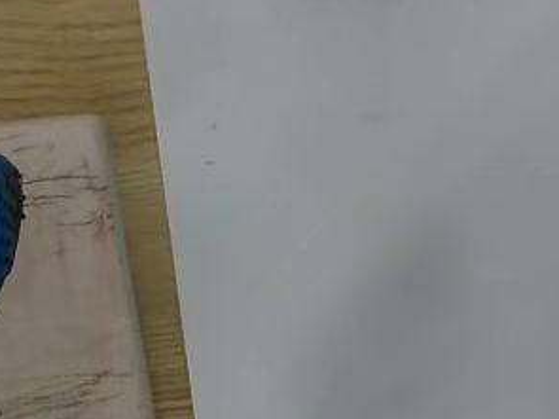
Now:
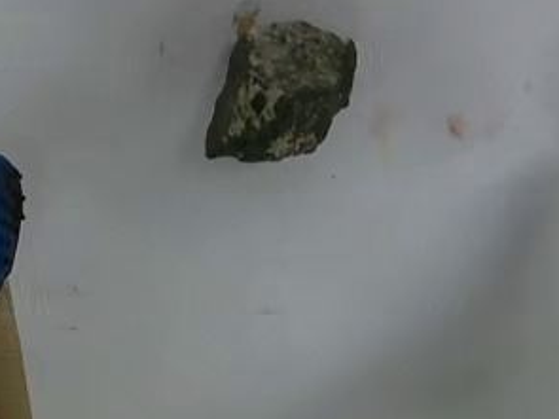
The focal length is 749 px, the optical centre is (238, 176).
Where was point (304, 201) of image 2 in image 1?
[397, 10]
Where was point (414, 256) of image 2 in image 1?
[490, 50]
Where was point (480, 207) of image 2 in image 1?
out of view
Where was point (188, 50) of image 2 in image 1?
out of view
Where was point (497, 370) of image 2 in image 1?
out of view
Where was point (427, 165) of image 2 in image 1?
out of view
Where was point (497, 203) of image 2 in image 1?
out of view
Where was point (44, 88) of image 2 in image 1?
out of view
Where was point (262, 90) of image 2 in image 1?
out of view
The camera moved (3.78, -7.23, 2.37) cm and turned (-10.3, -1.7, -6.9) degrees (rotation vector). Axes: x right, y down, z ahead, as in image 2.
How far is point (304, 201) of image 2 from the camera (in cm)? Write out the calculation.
Same point in image 1: (397, 10)
Lens distortion: small
Without the rotation = (397, 10) rotated by (10.3, 1.7, 6.9) degrees = (459, -117)
Shift in y = -117 - 201 = -318 px
Pixels from centre = -117 - 176 = -293 px
Depth = (focal length × move down - pixels from centre × move ahead) / shift = (749 × (-7.23) - (-293) × 2.37) / (-318) = (-5415.27 - (-694.41)) / (-318) = -4720.86 / (-318) = 14.8 cm
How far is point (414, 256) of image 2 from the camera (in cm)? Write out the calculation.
Same point in image 1: (490, 50)
Lens distortion: small
Without the rotation = (490, 50) rotated by (10.3, 1.7, 6.9) degrees = (549, -61)
Shift in y = -61 - 256 = -317 px
Pixels from centre = -61 - 176 = -237 px
Depth = (focal length × move down - pixels from centre × move ahead) / shift = (749 × (-7.23) - (-237) × 2.37) / (-317) = (-5415.27 - (-561.69)) / (-317) = -4853.58 / (-317) = 15.3 cm
